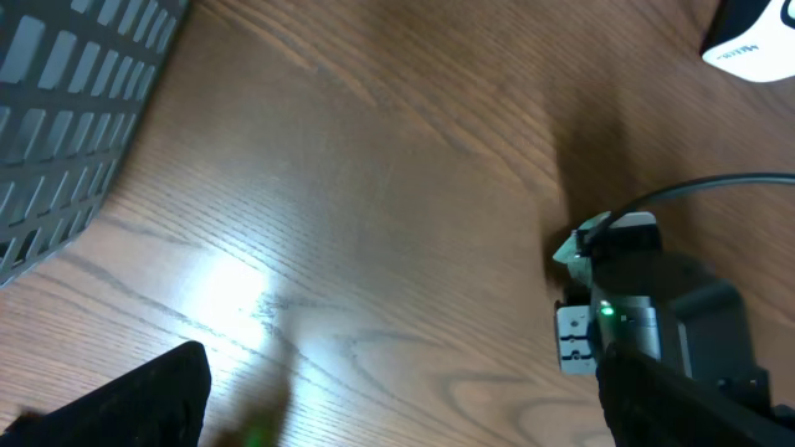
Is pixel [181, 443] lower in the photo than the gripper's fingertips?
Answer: Yes.
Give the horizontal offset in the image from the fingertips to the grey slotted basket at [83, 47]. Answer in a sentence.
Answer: In the left-right direction, the grey slotted basket at [83, 47] is displaced from the claw by 151 millimetres left.
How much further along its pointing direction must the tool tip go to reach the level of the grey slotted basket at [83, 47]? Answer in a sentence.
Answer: Looking down the gripper's axis, the fingertips are behind the grey slotted basket at [83, 47] by 137 millimetres.
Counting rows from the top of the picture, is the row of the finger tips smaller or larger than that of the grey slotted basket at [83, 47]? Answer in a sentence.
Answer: The row number is larger for the finger tips.
